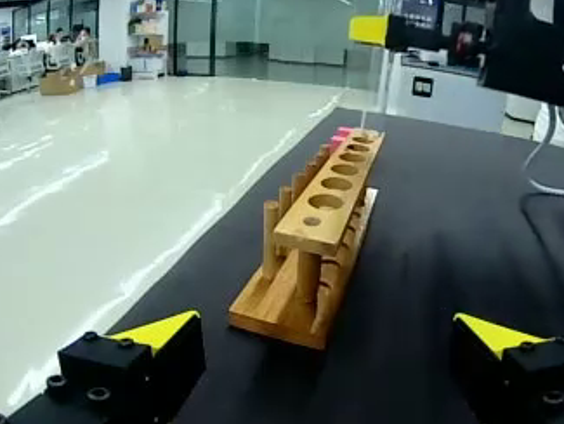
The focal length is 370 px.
Say how much deeper the spot at (x=559, y=192) sits than the rack at pixel (x=318, y=233).
1: 0.13 m 2: 0.25 m 3: 0.07 m 4: 0.48 m

2

Say how much deeper the spot at (x=39, y=178) sits than the spot at (x=380, y=197).
1: 3.66 m 2: 6.37 m 3: 2.10 m 4: 1.20 m

3

Say how much deeper the spot at (x=337, y=84) sits than the spot at (x=96, y=209).
1: 3.16 m 2: 0.77 m 3: 1.56 m 4: 0.38 m

1

How far does the camera sit from the spot at (x=58, y=30)?
1: 2.66 m 2: 5.61 m

2

More than 0.5 m between the camera and the spot at (x=346, y=381)?
1: No 2: Yes

1

Can you estimate how far the spot at (x=559, y=192) is from the rack at pixel (x=318, y=233)?
1: 0.73 m 2: 0.49 m

2

need distance the spot at (x=346, y=381) to the spot at (x=96, y=209)
1: 1.42 m 2: 6.19 m 3: 2.32 m 4: 3.79 m

3

How far apart, point to point, are the spot at (x=58, y=30) and the spot at (x=39, y=178)?
1: 1.96 m 2: 3.16 m 3: 5.10 m

3

